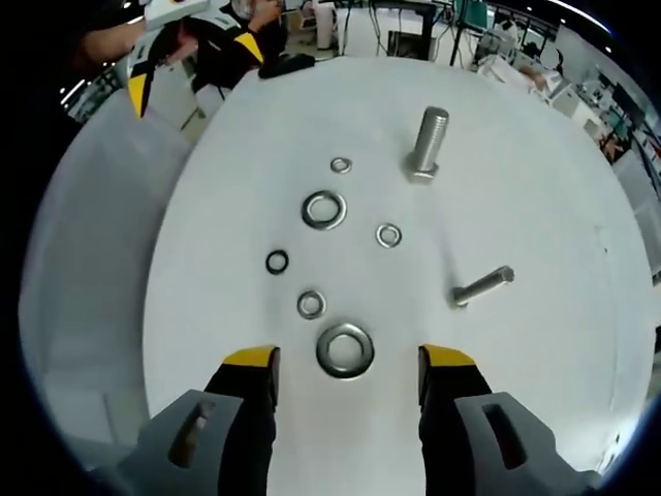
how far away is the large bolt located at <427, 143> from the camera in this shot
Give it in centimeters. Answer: Approximately 14.0cm
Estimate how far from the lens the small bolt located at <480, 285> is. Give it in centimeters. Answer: Approximately 10.3cm
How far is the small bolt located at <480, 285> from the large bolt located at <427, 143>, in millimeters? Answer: Approximately 108mm
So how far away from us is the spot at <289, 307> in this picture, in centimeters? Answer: Approximately 13.9cm
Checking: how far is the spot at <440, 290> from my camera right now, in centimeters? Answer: Approximately 13.7cm
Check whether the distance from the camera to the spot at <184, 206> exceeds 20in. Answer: No
